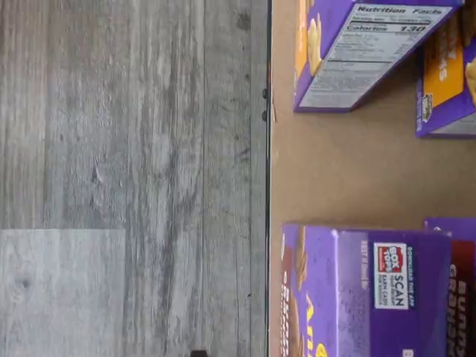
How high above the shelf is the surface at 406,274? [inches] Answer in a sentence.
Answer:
Its height is 8.0 inches.
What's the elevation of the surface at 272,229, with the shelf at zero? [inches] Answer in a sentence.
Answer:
It's 0.0 inches up.
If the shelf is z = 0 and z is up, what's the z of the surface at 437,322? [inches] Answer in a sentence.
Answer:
It's 8.0 inches up.
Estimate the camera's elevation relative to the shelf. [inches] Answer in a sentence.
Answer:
It's 15.0 inches up.
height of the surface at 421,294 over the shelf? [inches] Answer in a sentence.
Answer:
Its height is 8.0 inches.
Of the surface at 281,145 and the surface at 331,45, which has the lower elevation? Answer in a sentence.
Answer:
The surface at 281,145 is lower.
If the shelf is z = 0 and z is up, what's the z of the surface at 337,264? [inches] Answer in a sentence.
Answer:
Its height is 8.0 inches.
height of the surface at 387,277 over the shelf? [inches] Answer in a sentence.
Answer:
It's 8.0 inches up.
